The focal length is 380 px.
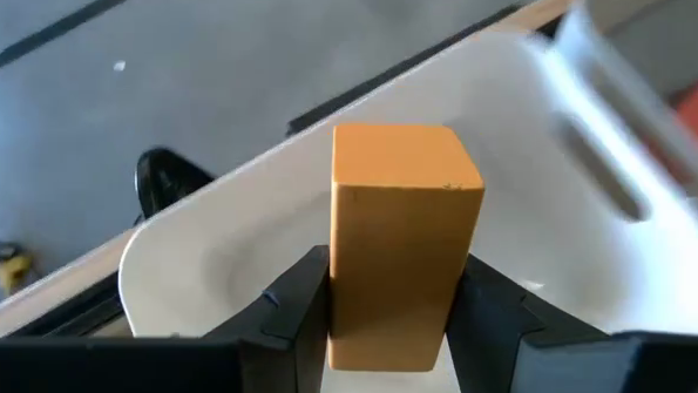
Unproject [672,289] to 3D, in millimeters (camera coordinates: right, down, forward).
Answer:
(127, 36, 146)

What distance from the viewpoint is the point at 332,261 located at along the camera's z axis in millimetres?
82

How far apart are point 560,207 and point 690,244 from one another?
2.55 inches

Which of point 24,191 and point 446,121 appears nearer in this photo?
point 446,121

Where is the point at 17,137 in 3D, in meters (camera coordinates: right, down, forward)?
(-1.117, -0.198, 1.274)

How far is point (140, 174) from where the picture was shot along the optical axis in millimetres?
204

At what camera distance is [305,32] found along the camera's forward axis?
4.120 feet

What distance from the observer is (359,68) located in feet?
3.944

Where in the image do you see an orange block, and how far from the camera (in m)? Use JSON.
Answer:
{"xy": [401, 238], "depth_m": 0.077}

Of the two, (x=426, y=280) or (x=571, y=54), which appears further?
(x=571, y=54)

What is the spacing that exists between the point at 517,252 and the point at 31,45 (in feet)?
5.905

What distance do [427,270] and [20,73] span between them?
70.25 inches

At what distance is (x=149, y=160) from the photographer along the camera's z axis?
0.209 m

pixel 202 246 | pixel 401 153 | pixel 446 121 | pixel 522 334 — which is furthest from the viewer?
pixel 446 121

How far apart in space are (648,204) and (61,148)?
1536mm

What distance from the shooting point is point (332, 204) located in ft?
0.247

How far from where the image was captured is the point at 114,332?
21.5 centimetres

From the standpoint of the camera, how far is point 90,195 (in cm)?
119.2
